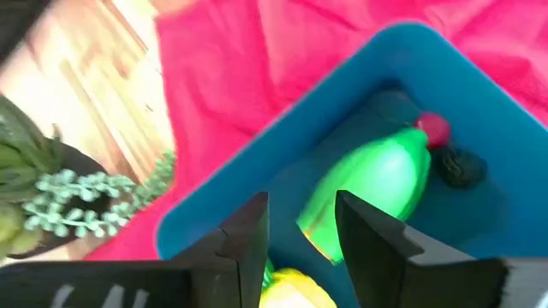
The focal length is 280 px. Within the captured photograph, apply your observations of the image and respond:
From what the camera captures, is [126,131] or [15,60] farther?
[15,60]

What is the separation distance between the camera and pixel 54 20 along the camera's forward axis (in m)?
0.339

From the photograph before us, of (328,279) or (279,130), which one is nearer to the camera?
(279,130)

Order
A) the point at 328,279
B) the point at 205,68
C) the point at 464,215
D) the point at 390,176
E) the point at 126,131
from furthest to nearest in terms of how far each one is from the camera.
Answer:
the point at 126,131, the point at 205,68, the point at 328,279, the point at 464,215, the point at 390,176

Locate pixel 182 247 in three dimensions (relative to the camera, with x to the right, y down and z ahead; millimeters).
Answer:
(-59, 57, 169)

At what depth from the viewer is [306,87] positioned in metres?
0.208

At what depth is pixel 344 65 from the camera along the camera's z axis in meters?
0.139

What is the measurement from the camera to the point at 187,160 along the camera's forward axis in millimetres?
237

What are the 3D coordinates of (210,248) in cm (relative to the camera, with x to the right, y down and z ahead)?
(-1.6, 2.1, 6.2)

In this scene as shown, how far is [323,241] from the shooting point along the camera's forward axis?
0.147m

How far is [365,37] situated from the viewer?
0.196 m

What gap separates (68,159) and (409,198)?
10.02 inches

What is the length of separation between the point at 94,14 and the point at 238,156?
0.978 feet

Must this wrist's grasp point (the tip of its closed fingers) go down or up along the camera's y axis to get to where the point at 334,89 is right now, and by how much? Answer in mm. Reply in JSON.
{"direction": "up", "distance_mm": 55}

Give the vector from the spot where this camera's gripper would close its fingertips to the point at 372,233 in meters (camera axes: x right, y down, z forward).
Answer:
(0.013, 0.002, -0.037)

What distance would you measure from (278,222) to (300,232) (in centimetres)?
1.8

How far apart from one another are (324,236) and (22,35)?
453mm

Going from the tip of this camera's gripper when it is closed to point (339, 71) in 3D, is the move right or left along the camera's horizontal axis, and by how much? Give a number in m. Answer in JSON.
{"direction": "right", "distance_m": 0.020}

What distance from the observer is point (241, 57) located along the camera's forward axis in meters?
0.233

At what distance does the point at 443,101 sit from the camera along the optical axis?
6.16 inches

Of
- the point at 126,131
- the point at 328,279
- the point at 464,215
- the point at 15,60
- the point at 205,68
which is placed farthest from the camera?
the point at 15,60

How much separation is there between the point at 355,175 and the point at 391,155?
0.070 ft

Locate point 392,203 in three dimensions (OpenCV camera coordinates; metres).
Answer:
(0.059, 0.025, 0.145)

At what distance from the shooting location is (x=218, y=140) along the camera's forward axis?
0.228m

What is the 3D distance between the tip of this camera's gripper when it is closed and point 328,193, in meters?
0.048

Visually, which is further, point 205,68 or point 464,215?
point 205,68

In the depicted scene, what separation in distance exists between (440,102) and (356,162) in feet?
0.204
